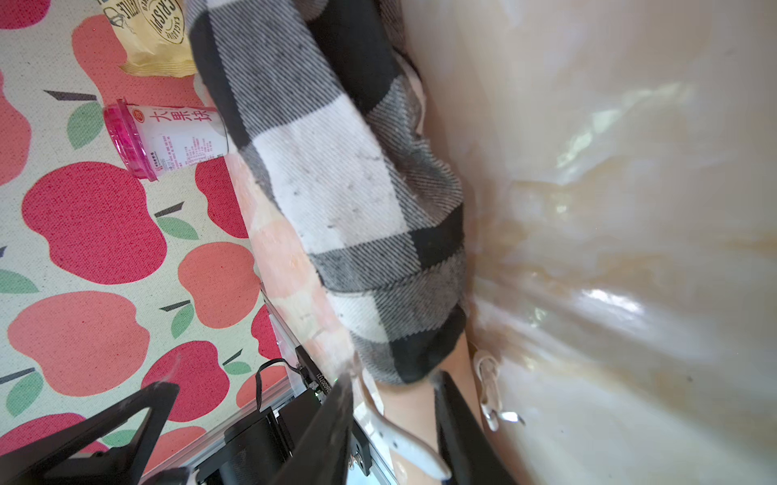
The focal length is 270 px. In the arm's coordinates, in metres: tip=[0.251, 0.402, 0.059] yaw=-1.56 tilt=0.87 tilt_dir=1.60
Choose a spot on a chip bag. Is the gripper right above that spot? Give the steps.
Chip bag: pixel (149, 27)
Spot straight below the gripper: (469, 327)
Offset right in the image ~ -0.368 m
Offset up in the image ~ 0.139 m
Image right, in the arm's axes = (cos(yaw), sin(yaw)) = (cos(-1.56), sin(-1.56)) = (0.011, -1.000)
Image up, in the arm's axes = (-sin(yaw), cos(yaw)) = (1.000, 0.011)
Move = offset right * image right + offset up * image up = -0.368 * (0.011, -1.000) + 0.139 * (1.000, 0.011) = (0.135, 0.370) m
New position = tip + move = (0.251, 0.402) + (0.135, 0.370) = (0.386, 0.772) m
Distance to move = sqrt(0.135**2 + 0.370**2) = 0.394 m
Lined up (within 0.02 m)? 0.394 >= 0.02, so no
